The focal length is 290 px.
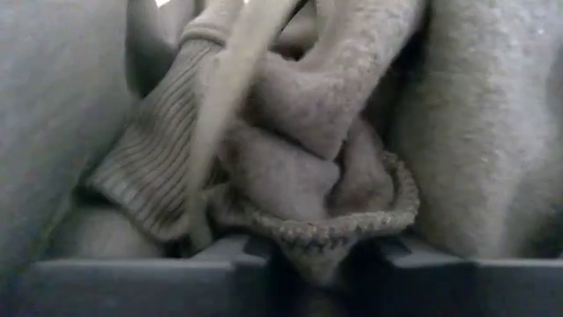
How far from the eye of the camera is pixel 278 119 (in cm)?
7.7

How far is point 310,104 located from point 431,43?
1.63 inches

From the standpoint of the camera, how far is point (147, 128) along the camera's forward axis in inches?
4.12

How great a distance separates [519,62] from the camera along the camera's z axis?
78 mm

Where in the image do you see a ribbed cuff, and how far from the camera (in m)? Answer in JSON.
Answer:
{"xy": [150, 167], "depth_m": 0.098}

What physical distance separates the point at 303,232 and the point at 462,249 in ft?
0.14

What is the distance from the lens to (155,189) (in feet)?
0.31

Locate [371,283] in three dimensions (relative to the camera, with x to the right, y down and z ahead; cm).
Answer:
(2.2, 3.0, 6.8)

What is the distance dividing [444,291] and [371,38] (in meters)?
0.06

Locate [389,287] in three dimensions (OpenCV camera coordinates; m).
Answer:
(0.023, 0.027, 0.059)

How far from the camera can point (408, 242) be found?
6.4 cm

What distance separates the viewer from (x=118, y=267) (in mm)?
34

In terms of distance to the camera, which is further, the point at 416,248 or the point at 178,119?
the point at 178,119

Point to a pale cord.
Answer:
(223, 105)

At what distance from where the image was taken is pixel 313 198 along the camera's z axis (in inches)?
3.05

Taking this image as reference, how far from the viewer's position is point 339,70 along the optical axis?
0.07 m

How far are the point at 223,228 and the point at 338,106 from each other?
4.7cm
